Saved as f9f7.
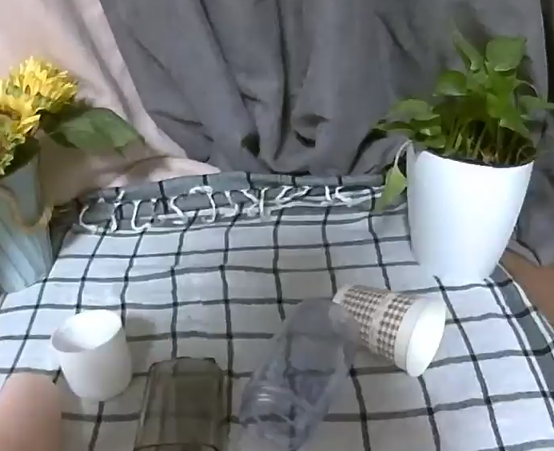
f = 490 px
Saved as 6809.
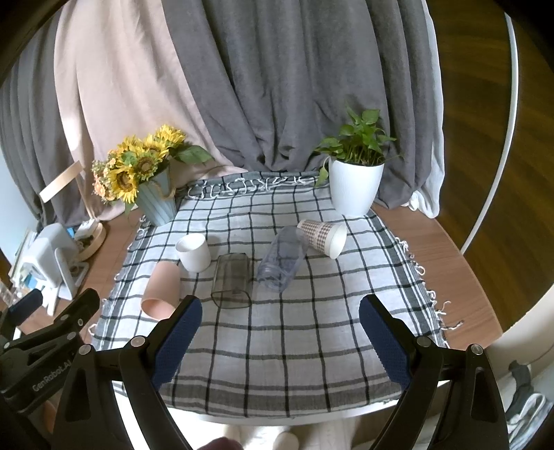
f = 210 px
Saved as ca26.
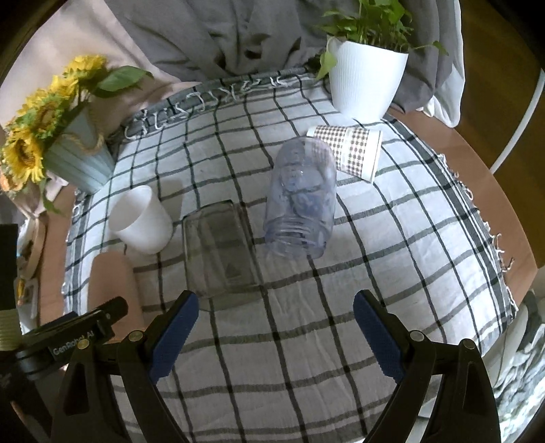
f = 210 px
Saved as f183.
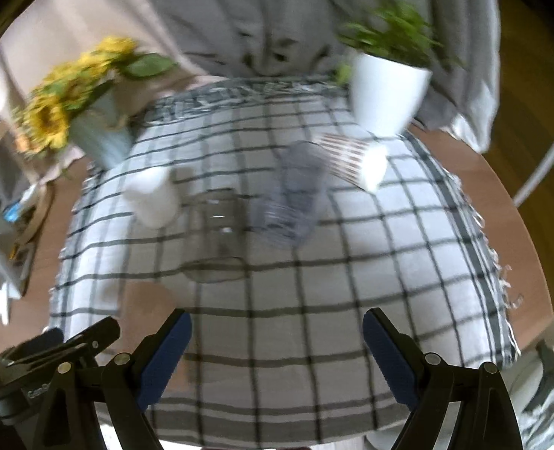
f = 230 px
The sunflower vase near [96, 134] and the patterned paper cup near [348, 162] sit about 43.7 centimetres from each other.
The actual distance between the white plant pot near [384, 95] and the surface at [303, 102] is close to 19.3 centimetres.
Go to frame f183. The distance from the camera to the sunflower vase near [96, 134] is 31.3 centimetres.
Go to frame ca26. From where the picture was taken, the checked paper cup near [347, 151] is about 22.0 centimetres away.
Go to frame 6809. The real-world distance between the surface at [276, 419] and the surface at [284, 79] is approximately 68.1 centimetres.
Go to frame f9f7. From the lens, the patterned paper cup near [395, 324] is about 40.0 centimetres away.
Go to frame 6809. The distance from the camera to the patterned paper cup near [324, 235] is 40.8 centimetres.
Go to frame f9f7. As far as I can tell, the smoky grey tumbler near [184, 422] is 37.7 centimetres from the camera.
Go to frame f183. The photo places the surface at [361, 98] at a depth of 34.0 centimetres.
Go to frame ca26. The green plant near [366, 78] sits 23.4 centimetres from the camera.
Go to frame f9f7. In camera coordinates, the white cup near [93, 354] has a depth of 38.2 centimetres.
